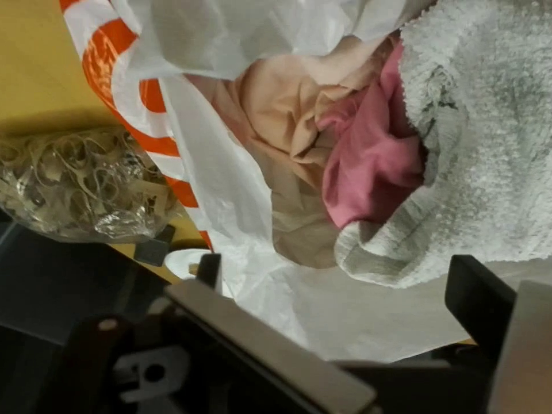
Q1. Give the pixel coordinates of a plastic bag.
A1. (232, 189)

